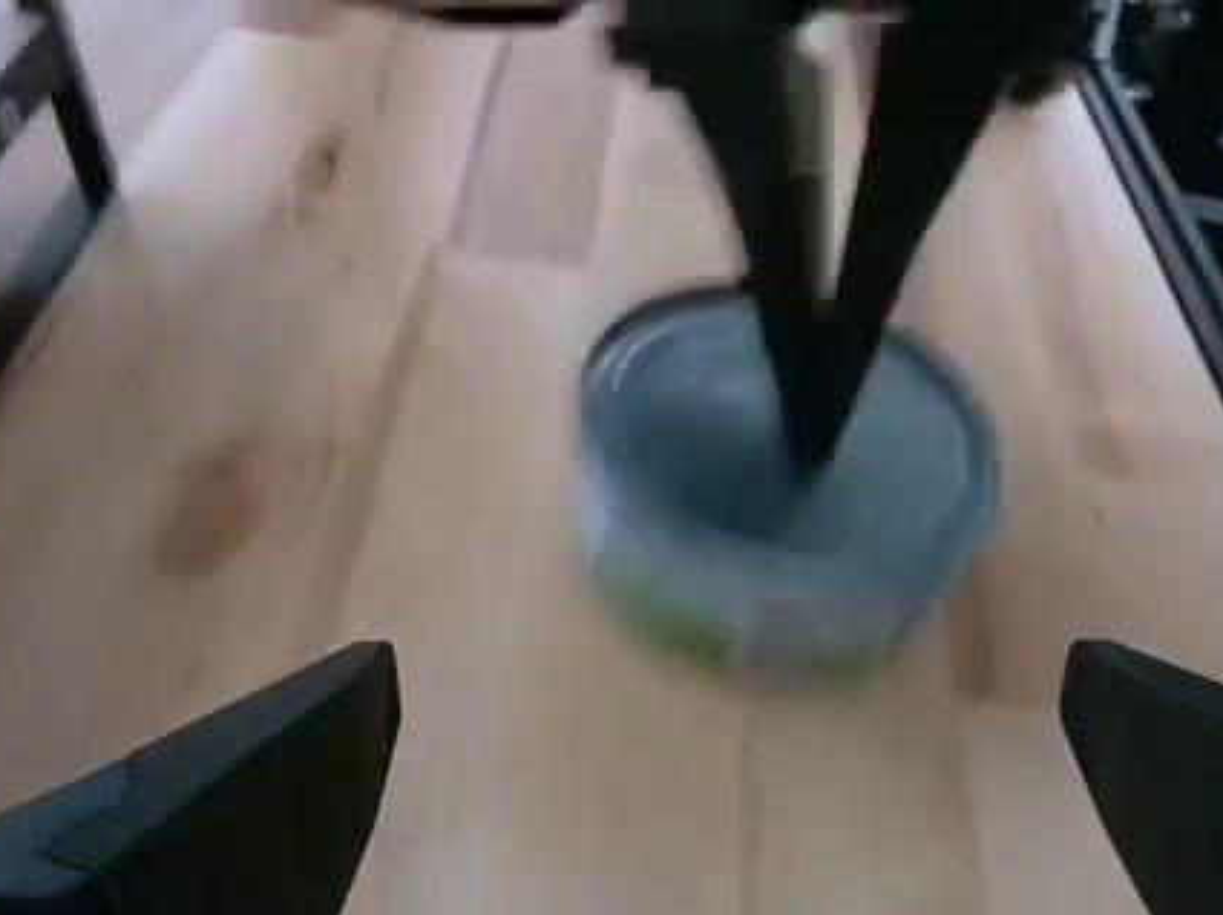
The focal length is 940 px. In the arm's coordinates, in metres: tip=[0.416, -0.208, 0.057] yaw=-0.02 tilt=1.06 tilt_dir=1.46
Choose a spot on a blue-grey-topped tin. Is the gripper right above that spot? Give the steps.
Blue-grey-topped tin: at (792, 473)
Spot straight below the gripper: (656, 879)
Offset right in the image ≈ 0.023 m
Offset up in the image ≈ 0.068 m
Image right, in the arm's axes = (cos(yaw), sin(yaw)) = (cos(-0.02), sin(-0.02)) = (1.000, -0.020)
Image up, in the arm's axes = (-sin(yaw), cos(yaw)) = (0.020, 1.000)
Move = offset right × image right + offset up × image up = 0.023 × (1.000, -0.020) + 0.068 × (0.020, 1.000) = (0.024, 0.068) m
Target = tip + move = (0.416, -0.208) + (0.024, 0.068) = (0.440, -0.140) m
Length of the move = √(0.024² + 0.068²) = 0.072 m
Lined up (within 0.02 m)? 0.072 ≥ 0.02, so no
